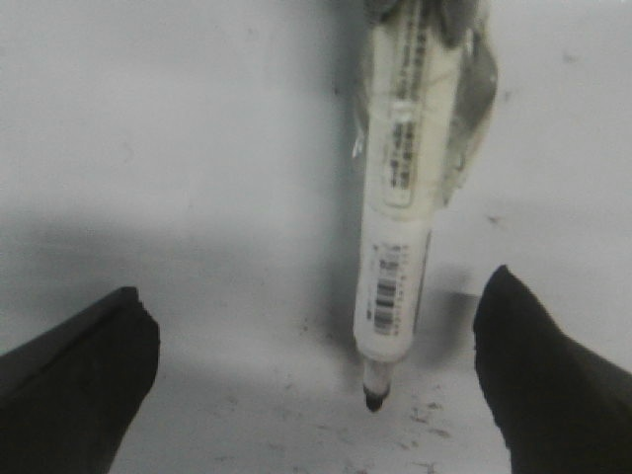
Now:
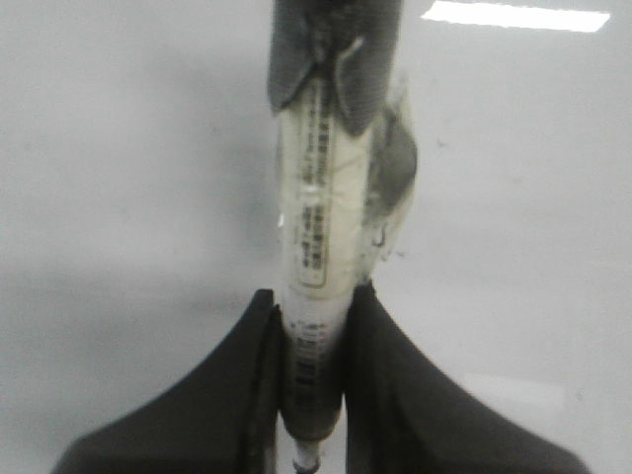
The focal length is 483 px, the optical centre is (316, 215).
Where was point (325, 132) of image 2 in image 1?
moved
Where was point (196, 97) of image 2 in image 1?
out of view
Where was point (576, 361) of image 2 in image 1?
out of view
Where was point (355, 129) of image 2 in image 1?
moved
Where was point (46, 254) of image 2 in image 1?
[16, 204]
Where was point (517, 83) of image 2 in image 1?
out of view
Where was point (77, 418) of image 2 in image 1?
hidden
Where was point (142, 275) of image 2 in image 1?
[139, 236]
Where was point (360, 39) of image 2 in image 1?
moved
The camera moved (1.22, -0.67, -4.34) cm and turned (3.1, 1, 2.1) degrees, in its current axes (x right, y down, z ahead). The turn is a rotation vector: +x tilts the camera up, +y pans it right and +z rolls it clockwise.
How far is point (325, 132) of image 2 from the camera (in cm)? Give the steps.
Same point in image 1: it moved, so can't triangulate
Estimated depth ~ 8.0 cm
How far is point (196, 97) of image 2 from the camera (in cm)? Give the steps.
Same point in image 1: out of view, so can't triangulate
Estimated depth ~ 15.1 cm
